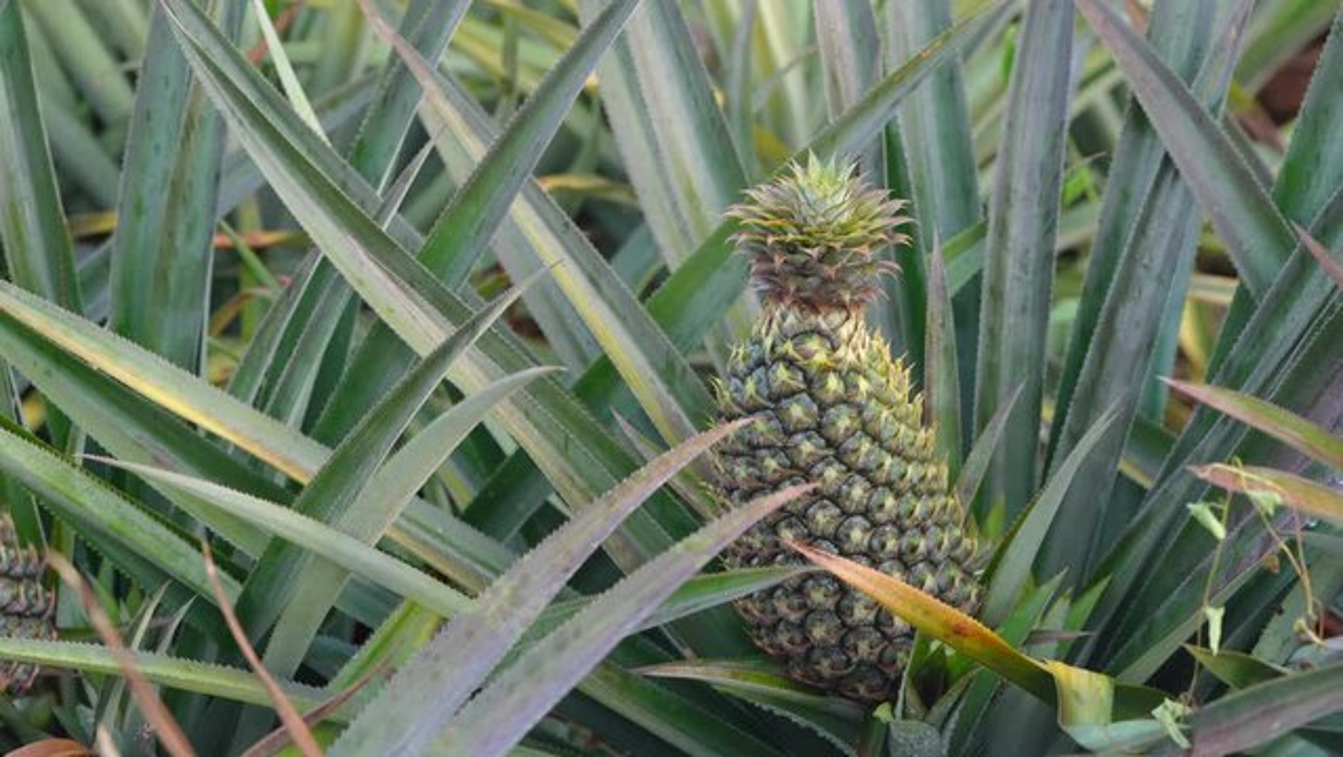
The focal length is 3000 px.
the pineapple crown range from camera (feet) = 5.3
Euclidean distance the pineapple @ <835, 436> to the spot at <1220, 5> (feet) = 1.6
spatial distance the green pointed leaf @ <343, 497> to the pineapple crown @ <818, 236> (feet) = 1.0
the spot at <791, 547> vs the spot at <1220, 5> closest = spot at <791, 547>
